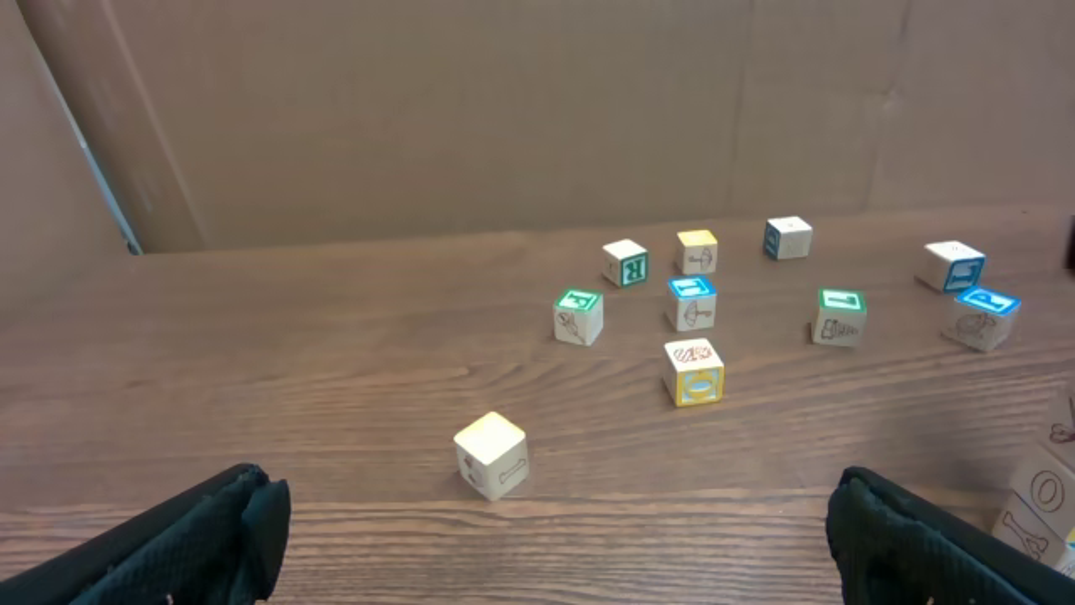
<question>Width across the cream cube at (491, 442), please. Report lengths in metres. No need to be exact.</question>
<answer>Just about 0.04 m.</answer>
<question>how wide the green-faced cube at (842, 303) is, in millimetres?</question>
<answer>About 33 mm, judging by the image.</answer>
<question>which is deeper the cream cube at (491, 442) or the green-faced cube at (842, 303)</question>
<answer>The green-faced cube lies farther out.</answer>
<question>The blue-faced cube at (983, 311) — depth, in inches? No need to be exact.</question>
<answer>14 in from the camera.</answer>
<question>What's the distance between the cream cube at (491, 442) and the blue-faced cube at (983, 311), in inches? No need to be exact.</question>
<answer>The distance is about 13 in.</answer>
